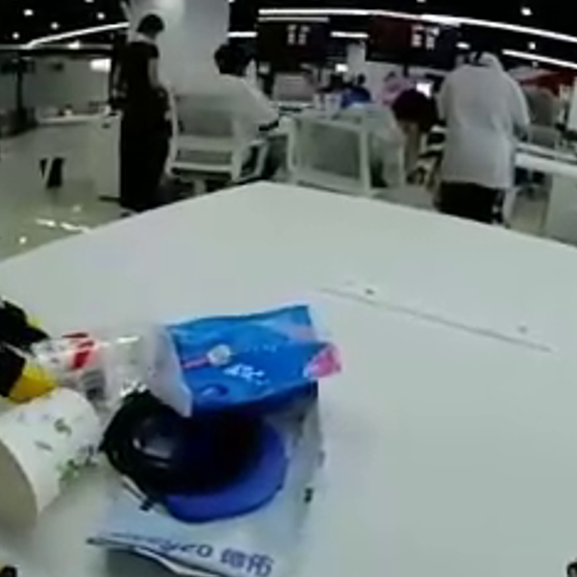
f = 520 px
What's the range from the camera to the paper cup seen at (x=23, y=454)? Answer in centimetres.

26.4 centimeters

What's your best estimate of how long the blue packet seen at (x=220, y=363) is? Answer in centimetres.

13.6 centimeters

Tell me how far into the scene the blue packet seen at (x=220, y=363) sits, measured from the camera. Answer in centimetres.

35.3 centimeters

